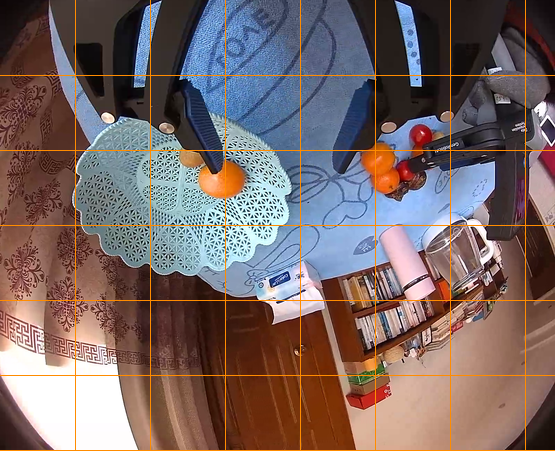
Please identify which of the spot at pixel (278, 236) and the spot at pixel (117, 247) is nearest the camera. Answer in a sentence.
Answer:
The nearer one is the spot at pixel (117, 247).
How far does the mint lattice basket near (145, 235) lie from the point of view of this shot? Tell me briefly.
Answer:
228 millimetres, roughly.
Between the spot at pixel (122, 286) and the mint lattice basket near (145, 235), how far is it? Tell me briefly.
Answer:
About 663 millimetres apart.
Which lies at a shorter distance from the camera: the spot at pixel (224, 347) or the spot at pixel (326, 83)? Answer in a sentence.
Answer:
The spot at pixel (326, 83) is in front.
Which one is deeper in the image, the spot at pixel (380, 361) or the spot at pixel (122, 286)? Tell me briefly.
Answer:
Probably the spot at pixel (380, 361).
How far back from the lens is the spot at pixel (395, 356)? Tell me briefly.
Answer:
Depth: 938 millimetres.
